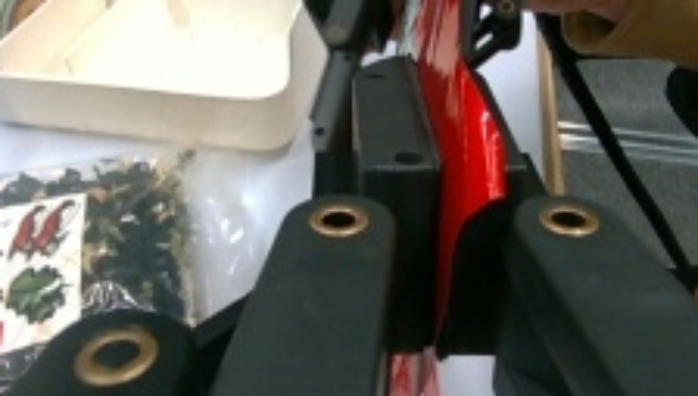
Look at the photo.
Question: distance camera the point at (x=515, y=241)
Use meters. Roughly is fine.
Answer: 0.08 m

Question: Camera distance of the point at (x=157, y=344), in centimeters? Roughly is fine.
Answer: 6 cm

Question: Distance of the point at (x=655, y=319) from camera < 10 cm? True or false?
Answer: true

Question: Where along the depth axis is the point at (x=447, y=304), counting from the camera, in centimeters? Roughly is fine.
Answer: 9 cm

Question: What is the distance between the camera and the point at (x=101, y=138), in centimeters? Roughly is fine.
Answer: 45 cm

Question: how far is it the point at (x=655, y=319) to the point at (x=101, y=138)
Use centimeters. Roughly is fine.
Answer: 43 cm

